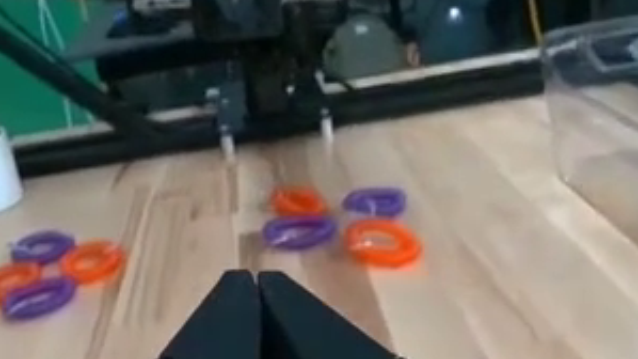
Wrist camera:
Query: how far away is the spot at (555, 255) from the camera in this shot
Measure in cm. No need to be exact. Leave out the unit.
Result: 47
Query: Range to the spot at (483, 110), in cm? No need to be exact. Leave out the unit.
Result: 76
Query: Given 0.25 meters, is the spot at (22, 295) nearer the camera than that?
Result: no
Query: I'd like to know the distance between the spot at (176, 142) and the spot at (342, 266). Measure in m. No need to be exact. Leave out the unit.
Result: 0.34
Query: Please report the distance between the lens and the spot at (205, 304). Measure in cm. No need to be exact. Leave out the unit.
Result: 9
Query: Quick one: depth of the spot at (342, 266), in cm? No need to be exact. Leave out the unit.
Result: 49
